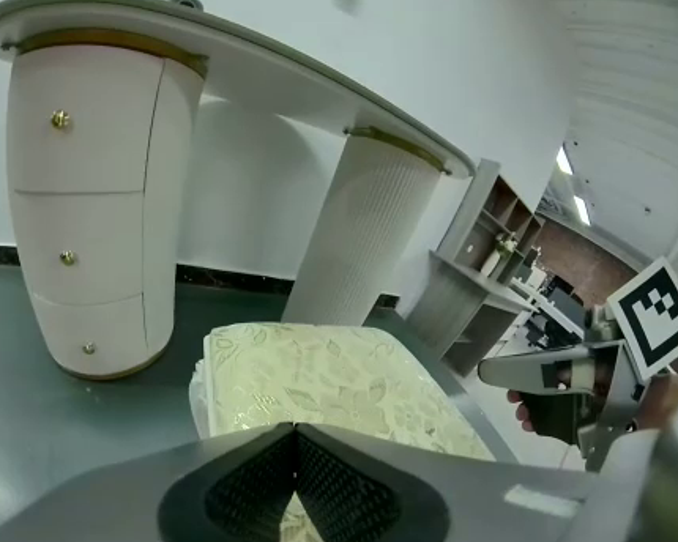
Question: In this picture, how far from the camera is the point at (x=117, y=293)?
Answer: About 35.3cm from the camera.

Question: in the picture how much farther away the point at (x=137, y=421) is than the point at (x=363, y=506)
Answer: I'd say 29.6cm.

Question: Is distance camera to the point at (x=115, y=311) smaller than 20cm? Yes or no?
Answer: no

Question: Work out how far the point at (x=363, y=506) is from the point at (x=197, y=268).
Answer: My estimate is 105.4cm.

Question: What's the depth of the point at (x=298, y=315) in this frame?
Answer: Looks like 78.4cm.

